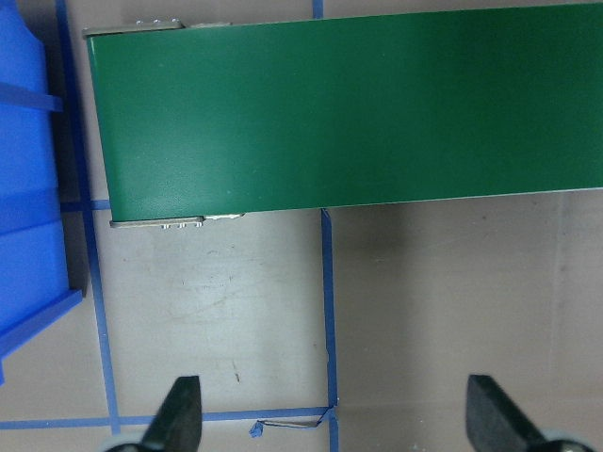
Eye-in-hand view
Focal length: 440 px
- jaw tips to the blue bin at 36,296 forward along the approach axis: 22.0 cm
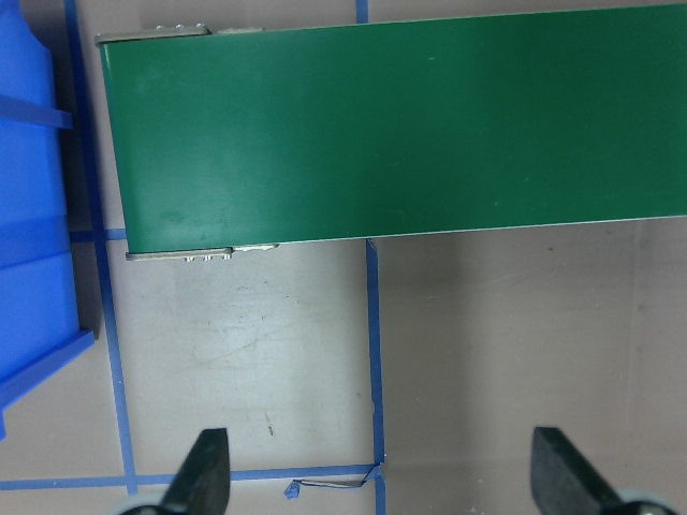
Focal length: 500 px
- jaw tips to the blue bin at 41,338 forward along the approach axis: 22.0 cm
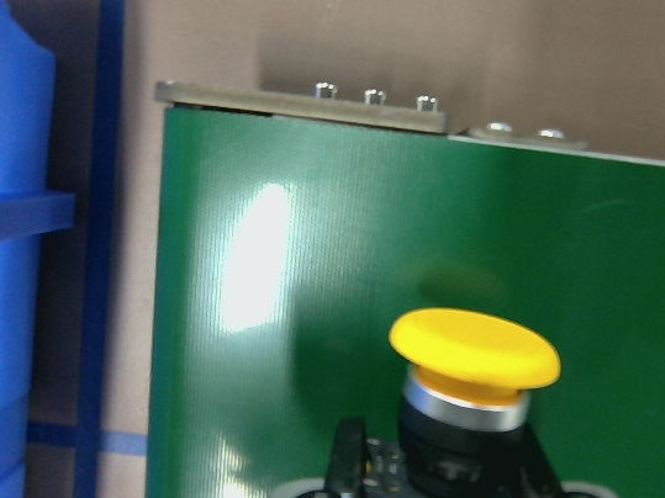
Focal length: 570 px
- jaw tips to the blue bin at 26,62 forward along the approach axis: 4.1 cm
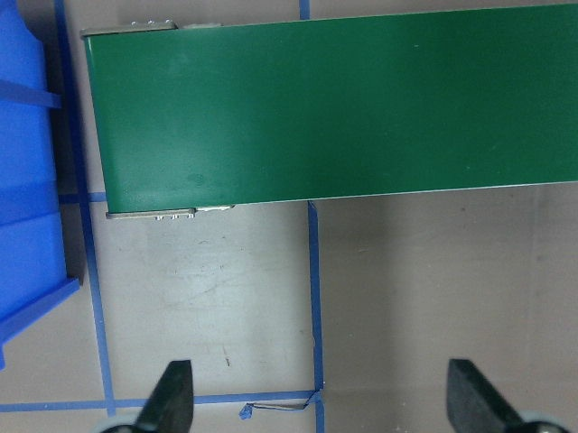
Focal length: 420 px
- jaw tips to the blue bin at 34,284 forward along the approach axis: 22.0 cm
